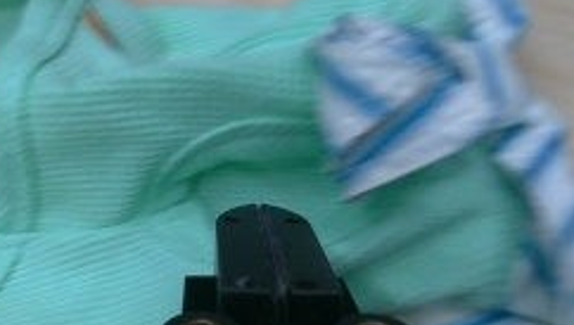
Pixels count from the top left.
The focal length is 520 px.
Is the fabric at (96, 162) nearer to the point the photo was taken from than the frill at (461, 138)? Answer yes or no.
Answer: no
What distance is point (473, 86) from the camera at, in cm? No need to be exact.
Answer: 13
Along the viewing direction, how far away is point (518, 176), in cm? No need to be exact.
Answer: 15
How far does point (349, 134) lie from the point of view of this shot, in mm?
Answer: 111
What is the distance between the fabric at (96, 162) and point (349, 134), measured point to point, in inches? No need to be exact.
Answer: 3
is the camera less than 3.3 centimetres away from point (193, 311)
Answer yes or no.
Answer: no
